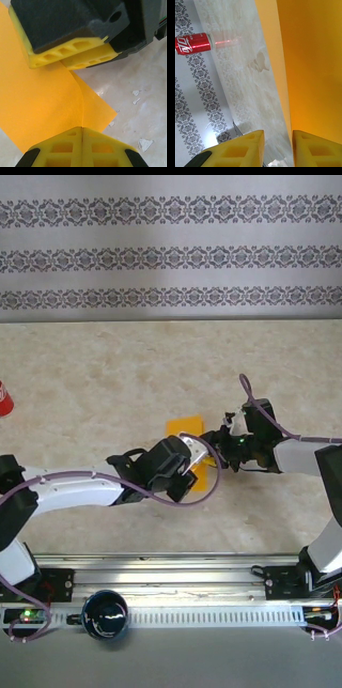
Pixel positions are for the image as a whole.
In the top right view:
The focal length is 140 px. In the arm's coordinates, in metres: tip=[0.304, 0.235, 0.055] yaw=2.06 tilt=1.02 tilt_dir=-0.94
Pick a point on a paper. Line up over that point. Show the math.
Paper: at (315, 69)
Going straight down, the gripper lands at: (320, 113)
Offset right in the picture ≈ -0.012 m
Offset up in the picture ≈ 0.036 m
Picture right, in the arm's axes = (cos(yaw), sin(yaw)) = (cos(2.06), sin(2.06)) = (-0.470, 0.883)
Picture up, in the arm's axes = (-sin(yaw), cos(yaw)) = (-0.883, -0.470)
Move = offset right · picture right + offset up · picture up = -0.012 · (-0.470, 0.883) + 0.036 · (-0.883, -0.470) = (-0.026, -0.028) m
New position = tip + move = (0.304, 0.235) + (-0.026, -0.028) = (0.278, 0.207) m
Distance to move = √((-0.026)² + (-0.028)²) = 0.038 m
Lined up before the move (within 0.02 m)? 0.038 ≥ 0.02, so no
